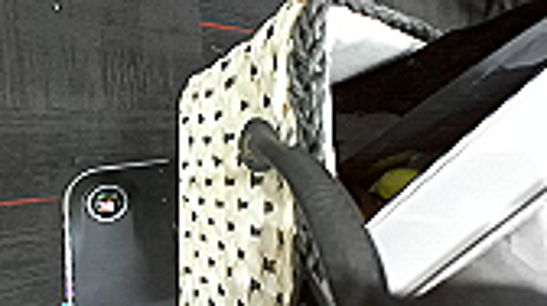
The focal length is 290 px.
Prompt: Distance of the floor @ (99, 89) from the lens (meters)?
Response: 0.683

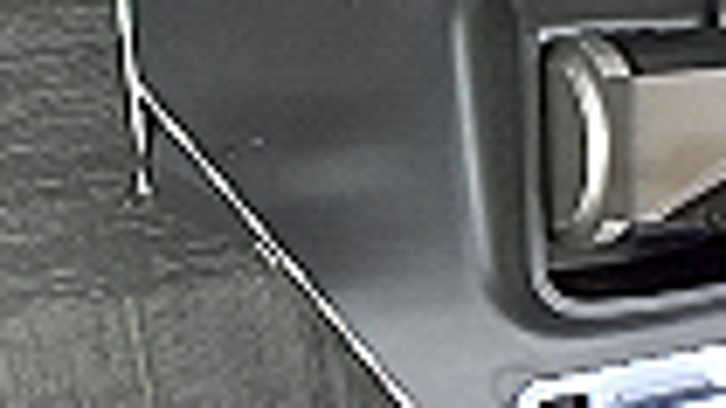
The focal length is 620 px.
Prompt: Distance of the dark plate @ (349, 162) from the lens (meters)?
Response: 0.381

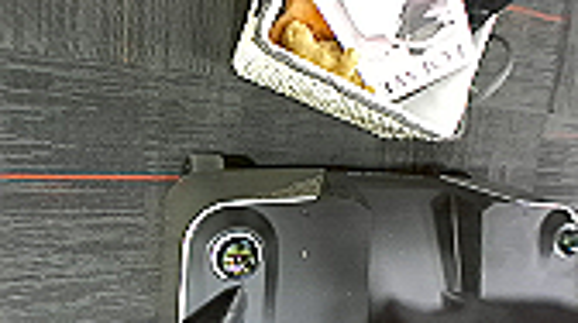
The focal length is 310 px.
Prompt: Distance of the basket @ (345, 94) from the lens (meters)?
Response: 0.481

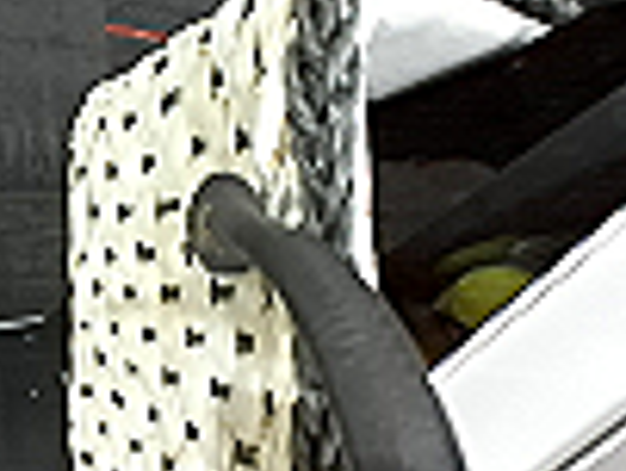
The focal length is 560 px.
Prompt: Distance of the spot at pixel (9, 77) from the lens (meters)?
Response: 0.732

